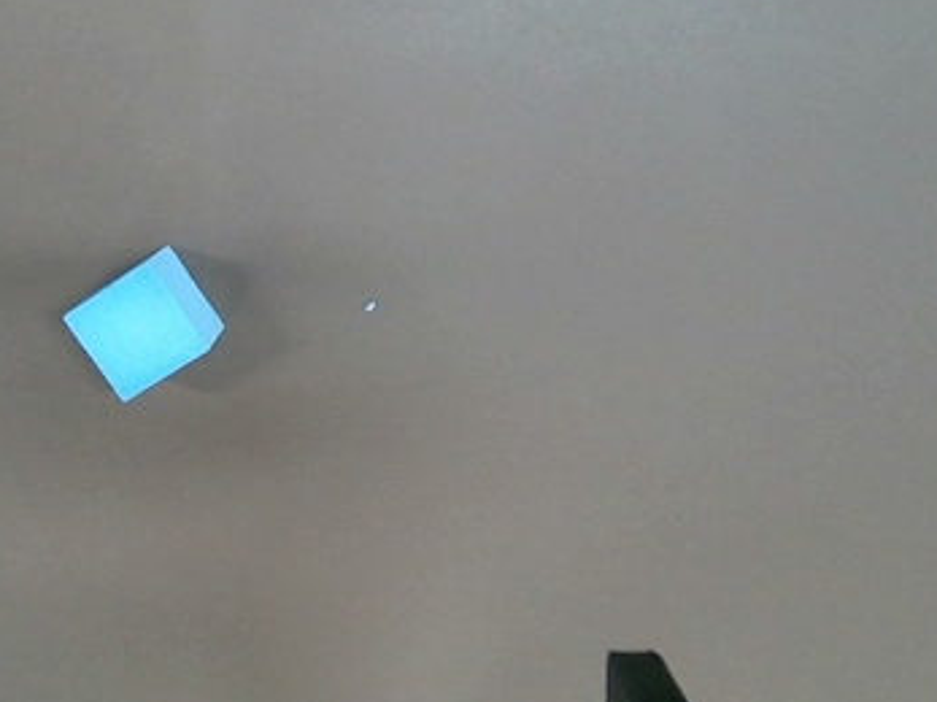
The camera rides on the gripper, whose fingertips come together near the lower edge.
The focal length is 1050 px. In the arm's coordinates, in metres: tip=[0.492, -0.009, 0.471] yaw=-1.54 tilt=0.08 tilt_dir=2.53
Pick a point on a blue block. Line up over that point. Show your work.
Blue block: at (141, 328)
Spot straight below the gripper: (377, 253)
Offset right in the picture ≈ -0.130 m
Offset up in the picture ≈ -0.033 m
Picture right, in the arm's axes = (cos(yaw), sin(yaw)) = (cos(-1.54), sin(-1.54)) = (0.031, -1.000)
Picture up, in the arm's axes = (-sin(yaw), cos(yaw)) = (1.000, 0.031)
Move = offset right * picture right + offset up * picture up = -0.130 * (0.031, -1.000) + (-0.033) * (1.000, 0.031) = (-0.037, 0.129) m
New position = tip + move = (0.492, -0.009) + (-0.037, 0.129) = (0.455, 0.120) m
Length of the move = sqrt((-0.037)^2 + 0.129^2) = 0.134 m
Already lined up (within 0.02 m)? 0.134 >= 0.02, so no
